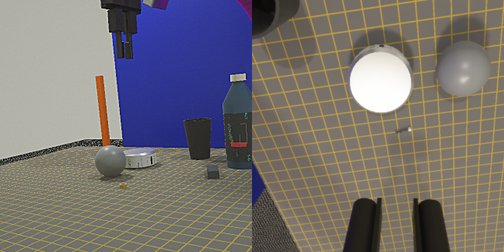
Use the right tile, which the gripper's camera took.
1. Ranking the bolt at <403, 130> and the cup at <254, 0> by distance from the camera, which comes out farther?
bolt
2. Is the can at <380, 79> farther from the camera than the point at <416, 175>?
no
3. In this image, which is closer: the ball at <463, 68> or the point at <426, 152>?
ball at <463, 68>
